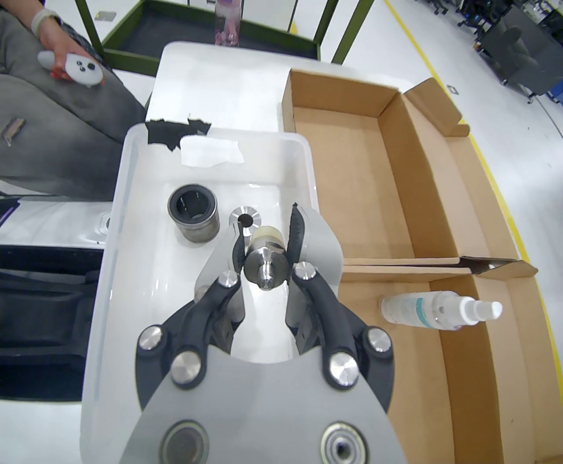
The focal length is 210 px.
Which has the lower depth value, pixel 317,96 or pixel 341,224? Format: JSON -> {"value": "pixel 341,224"}
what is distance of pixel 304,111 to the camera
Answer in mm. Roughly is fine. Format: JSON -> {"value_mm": 400}
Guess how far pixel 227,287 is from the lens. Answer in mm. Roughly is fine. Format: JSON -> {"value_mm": 85}
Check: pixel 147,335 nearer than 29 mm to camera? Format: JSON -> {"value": false}
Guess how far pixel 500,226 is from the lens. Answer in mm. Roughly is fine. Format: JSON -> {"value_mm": 397}
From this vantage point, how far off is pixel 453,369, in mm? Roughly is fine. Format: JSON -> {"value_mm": 269}
